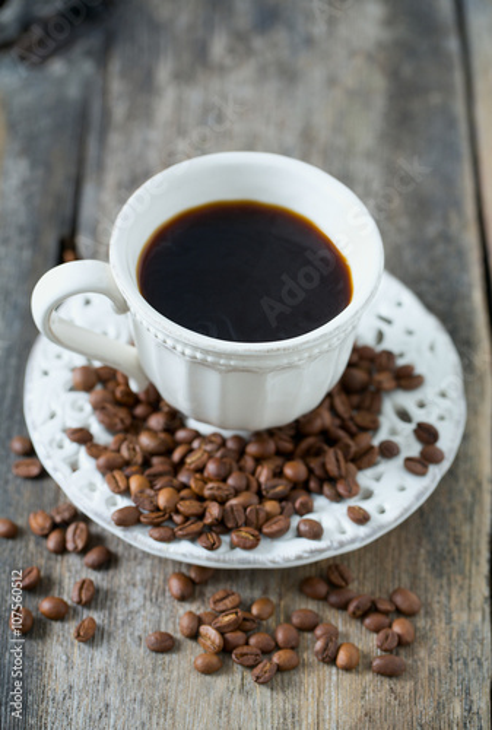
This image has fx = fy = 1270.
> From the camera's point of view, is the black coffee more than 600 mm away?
Nope.
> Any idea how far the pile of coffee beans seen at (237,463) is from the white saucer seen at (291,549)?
Approximately 38 mm.
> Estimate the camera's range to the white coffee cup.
Approximately 383 mm.
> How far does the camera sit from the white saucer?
Approximately 405 mm.
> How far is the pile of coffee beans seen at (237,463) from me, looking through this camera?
Approximately 426 mm.
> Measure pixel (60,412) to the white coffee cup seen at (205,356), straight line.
Approximately 77 mm.
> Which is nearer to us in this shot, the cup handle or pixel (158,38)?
The cup handle.
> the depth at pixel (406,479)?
Approximately 424 mm.
